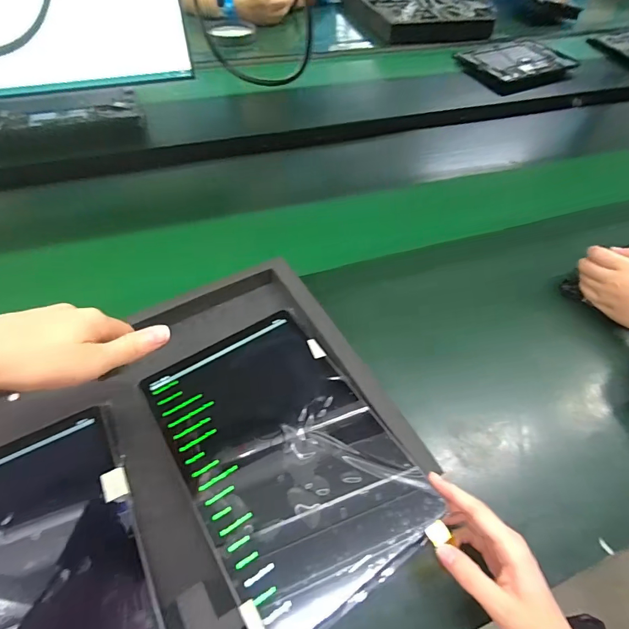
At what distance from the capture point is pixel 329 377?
38.4 cm

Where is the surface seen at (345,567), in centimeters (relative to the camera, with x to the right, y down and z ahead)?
(2.3, 18.9, 28.2)

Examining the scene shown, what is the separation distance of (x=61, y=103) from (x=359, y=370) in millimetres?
749

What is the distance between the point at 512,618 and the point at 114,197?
1.078 meters

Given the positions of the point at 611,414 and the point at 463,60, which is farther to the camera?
the point at 463,60

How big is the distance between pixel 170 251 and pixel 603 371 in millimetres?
1025

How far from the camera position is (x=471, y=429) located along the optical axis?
16.11 inches

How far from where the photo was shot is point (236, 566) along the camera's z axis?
281mm

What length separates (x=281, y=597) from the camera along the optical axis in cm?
26.9

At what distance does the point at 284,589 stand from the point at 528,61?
1163mm

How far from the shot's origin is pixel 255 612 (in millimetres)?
262

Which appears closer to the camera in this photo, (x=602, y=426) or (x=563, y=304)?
(x=602, y=426)

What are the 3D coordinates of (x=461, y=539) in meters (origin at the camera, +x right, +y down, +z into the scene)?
(0.130, 0.199, 0.329)

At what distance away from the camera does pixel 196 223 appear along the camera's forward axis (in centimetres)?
109.9

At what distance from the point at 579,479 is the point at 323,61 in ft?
3.883

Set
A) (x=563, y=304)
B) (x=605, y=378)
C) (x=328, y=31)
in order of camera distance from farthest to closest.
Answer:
(x=328, y=31) > (x=563, y=304) > (x=605, y=378)

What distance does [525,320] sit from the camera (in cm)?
52.2

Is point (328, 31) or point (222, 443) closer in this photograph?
point (222, 443)

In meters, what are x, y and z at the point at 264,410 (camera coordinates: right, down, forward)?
(-0.046, 0.091, 0.365)

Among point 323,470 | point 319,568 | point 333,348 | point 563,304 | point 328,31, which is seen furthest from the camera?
point 328,31

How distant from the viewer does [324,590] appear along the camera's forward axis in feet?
0.897

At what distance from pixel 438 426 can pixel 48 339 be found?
14.12 inches

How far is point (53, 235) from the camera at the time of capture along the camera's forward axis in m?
0.942
